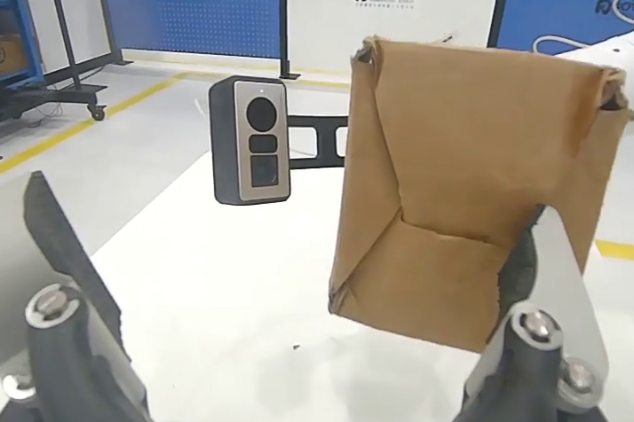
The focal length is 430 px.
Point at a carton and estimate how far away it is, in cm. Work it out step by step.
Position in the image: (475, 188)
Edge pixels: (342, 186), (600, 212)
Size in pixels = √((600 - 342)² + (212 - 186)²) = 259 px
Real size ≈ 7.3 cm
Depth = focal length × real size / size in pixels = 430 × 7.3 / 259 = 12.1 cm
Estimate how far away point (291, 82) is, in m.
3.157
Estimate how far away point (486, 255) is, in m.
0.131
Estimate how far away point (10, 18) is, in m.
2.622
